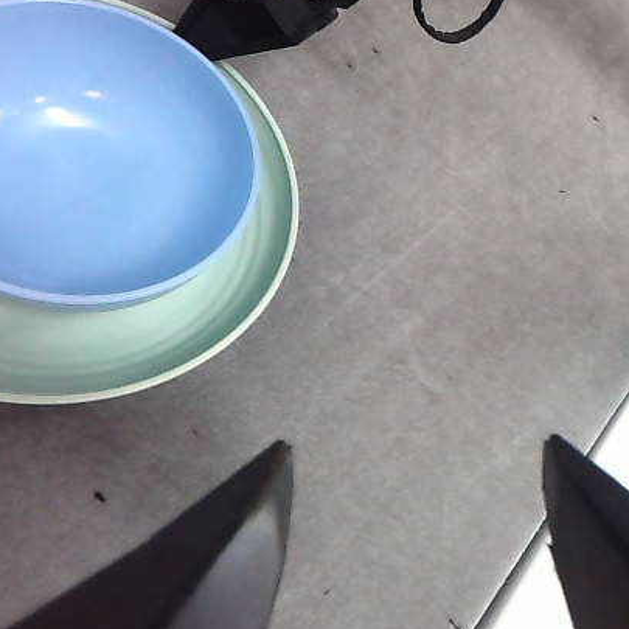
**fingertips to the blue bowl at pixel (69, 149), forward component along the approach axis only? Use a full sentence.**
Looking down the gripper's axis, the fingertips are behind the blue bowl at pixel (69, 149) by 19.4 centimetres.

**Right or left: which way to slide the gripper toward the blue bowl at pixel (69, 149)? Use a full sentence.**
To reach the blue bowl at pixel (69, 149), the hand has to go left.

